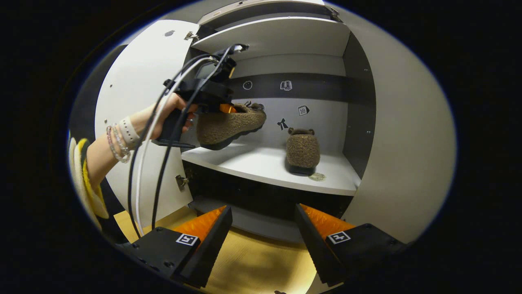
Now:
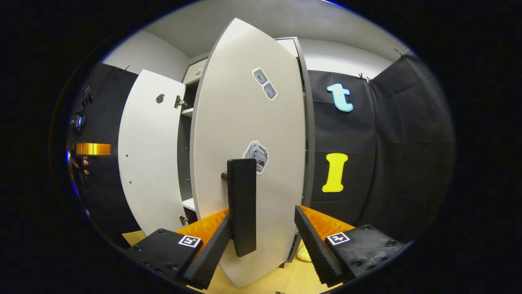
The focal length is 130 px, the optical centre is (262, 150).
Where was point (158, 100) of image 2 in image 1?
[167, 34]
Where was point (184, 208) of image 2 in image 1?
[183, 163]
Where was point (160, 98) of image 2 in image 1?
[169, 33]
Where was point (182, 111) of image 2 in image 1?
[193, 43]
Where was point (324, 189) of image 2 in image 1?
hidden
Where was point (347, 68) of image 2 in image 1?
out of view
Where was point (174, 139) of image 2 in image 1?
[178, 70]
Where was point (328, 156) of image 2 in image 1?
hidden
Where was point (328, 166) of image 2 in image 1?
hidden
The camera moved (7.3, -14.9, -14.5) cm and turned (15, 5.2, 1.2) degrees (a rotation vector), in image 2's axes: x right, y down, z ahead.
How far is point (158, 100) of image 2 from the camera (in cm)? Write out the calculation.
Match in image 1: (167, 34)
Lens distortion: too large to triangulate
Depth by eye ≈ 34.4 cm
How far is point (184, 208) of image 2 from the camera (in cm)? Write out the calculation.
Match in image 1: (183, 163)
Lens distortion: too large to triangulate
Depth by eye ≈ 46.2 cm
